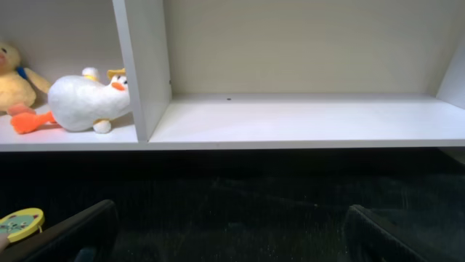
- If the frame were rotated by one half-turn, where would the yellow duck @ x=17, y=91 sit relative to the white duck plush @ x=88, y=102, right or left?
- right
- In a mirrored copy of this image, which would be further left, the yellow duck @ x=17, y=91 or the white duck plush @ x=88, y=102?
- the white duck plush
